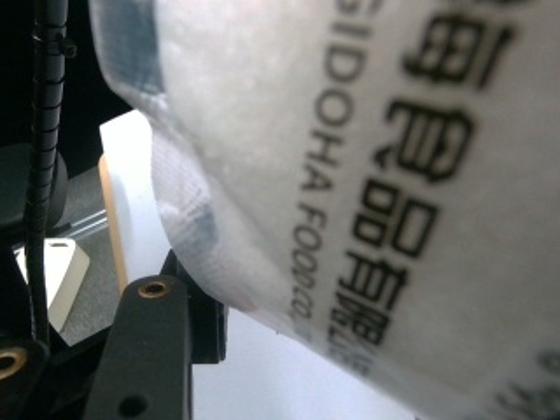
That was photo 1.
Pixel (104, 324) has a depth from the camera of 1.041 meters.
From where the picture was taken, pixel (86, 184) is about 1.398 meters away.
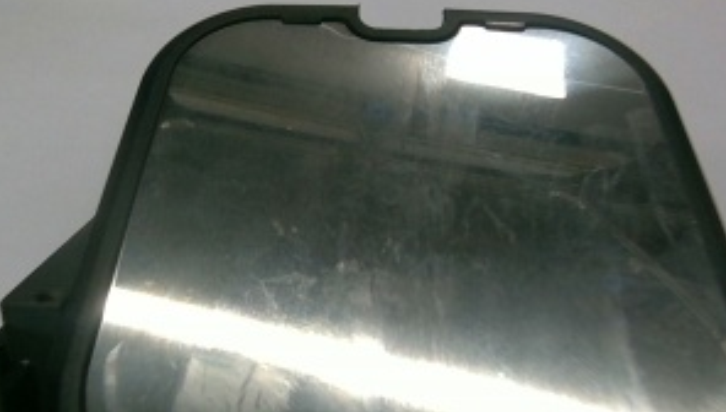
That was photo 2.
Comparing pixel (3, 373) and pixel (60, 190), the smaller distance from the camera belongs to pixel (3, 373).
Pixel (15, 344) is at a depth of 0.067 meters.
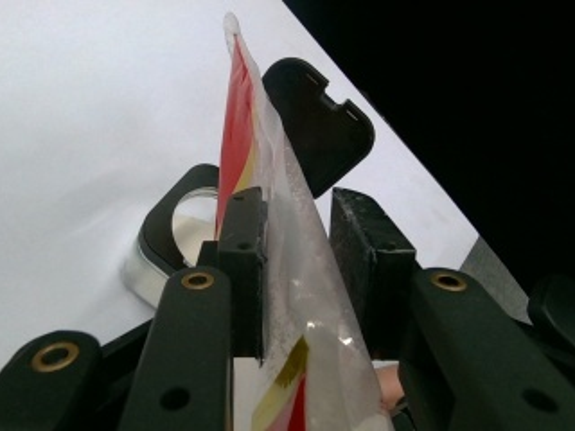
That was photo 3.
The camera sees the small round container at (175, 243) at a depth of 0.213 meters.
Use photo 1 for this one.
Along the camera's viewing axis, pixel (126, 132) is 0.350 meters out.
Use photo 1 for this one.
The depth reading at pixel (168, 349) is 0.066 meters.
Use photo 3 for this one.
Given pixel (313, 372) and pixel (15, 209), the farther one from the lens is pixel (15, 209).
